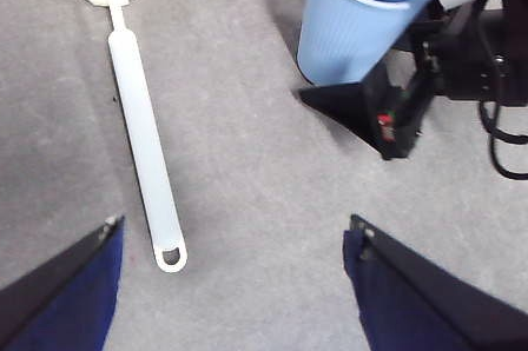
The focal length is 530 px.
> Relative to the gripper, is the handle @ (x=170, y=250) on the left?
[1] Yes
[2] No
1
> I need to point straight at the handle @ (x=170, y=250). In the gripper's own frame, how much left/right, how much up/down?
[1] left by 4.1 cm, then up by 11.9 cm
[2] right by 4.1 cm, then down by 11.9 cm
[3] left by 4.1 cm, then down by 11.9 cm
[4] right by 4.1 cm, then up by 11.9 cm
3
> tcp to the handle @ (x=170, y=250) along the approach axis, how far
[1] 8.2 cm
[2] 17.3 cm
2
